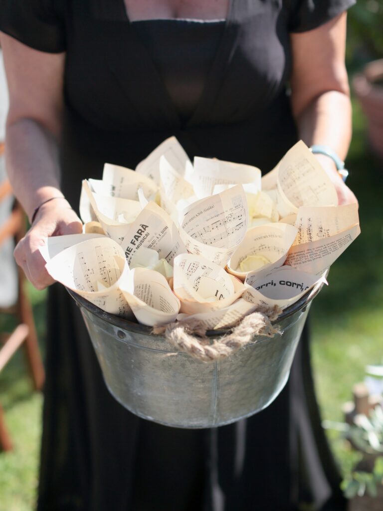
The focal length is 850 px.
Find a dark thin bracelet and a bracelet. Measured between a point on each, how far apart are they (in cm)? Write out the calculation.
Dark thin bracelet: at (42, 204), depth ≈ 120.0 cm
Bracelet: at (333, 157), depth ≈ 126.6 cm
Gap in the image plane ≈ 42.8 cm
Depth gap = 126.6 - 120.0 = 6.6 cm
Total distance = sqrt(gap in the image plane^2 + depth gap^2) = sqrt(42.8^2 + 6.6^2) = 43.3 cm
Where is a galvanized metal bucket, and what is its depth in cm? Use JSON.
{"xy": [187, 376], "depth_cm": 106.5}
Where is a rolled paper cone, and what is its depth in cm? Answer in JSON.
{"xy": [262, 250], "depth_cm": 109.2}
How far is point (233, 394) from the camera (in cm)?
111.3
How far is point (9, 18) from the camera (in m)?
1.24
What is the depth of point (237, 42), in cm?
127.3
